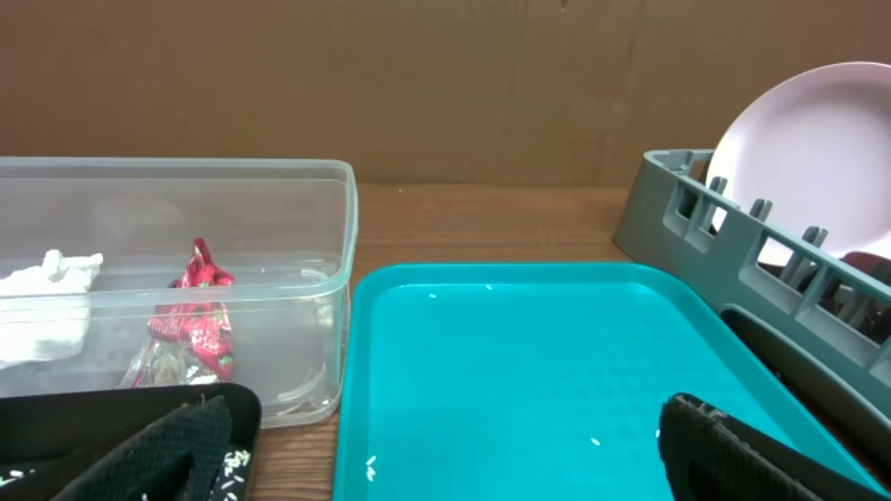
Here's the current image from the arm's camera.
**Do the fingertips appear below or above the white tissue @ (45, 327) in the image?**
In the image, the fingertips are below the white tissue @ (45, 327).

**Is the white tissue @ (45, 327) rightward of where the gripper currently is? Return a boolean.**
False

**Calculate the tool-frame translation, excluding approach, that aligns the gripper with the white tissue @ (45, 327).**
It's 192mm to the left and 55mm down.

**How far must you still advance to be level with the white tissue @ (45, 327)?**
That'd be 105mm.

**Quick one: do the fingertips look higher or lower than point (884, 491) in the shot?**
The fingertips are higher in the shot.

